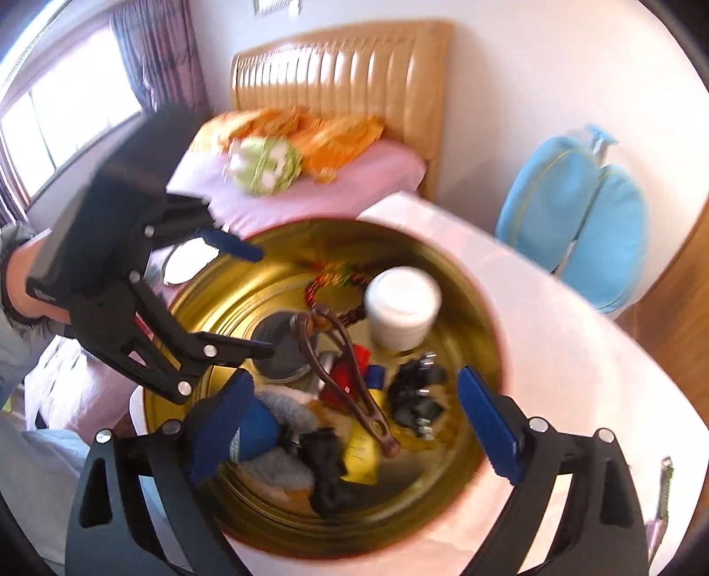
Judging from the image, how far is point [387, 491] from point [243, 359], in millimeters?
148 millimeters.
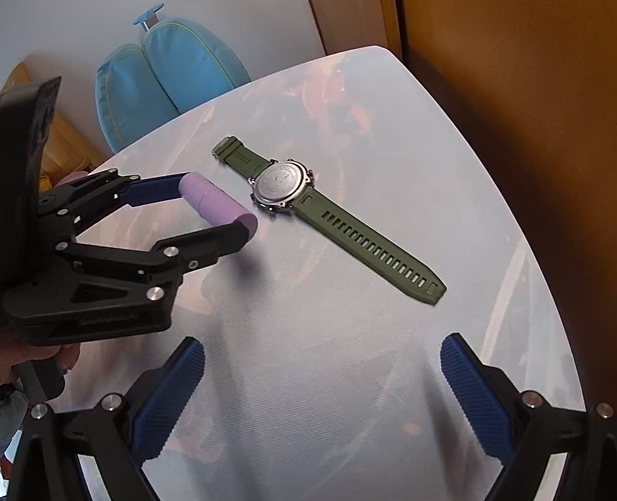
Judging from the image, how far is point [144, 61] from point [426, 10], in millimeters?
704 millimeters.
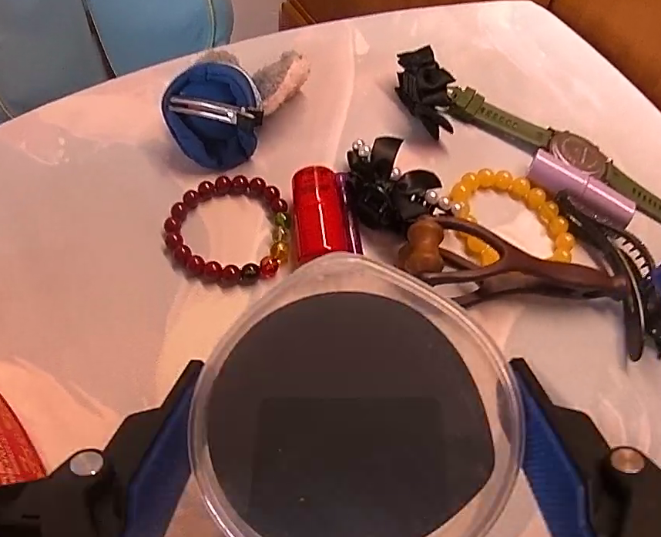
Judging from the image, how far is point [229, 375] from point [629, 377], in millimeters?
222 millimeters.
